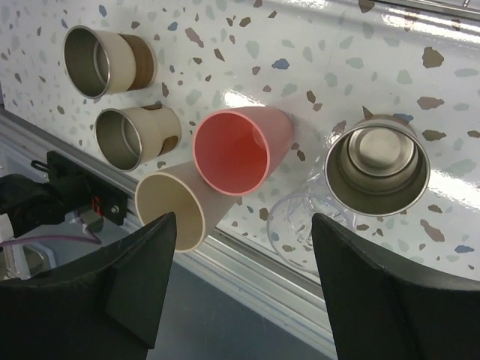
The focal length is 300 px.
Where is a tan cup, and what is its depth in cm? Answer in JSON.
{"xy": [177, 190], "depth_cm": 33.0}
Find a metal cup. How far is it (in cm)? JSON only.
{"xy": [377, 164], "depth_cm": 30.8}
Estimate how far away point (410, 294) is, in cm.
6.0
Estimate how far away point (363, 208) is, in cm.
25.2
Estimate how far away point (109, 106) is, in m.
0.456
